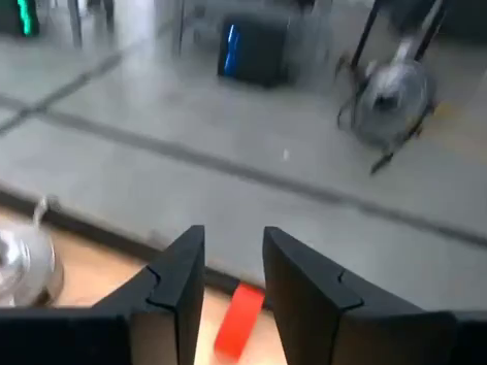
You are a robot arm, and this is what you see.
(1) How far forward, along the gripper's axis, is the red tape at (237, 319) from the tips of the jaws?
Solution: 0.132 m
(2) The red tape at (237, 319) is to the right of the end effector, true? Answer yes or no.
Solution: yes
(3) How much up-down offset separates the red tape at (237, 319) from the TCP's approach line in the tool frame?
Solution: 0.153 m down
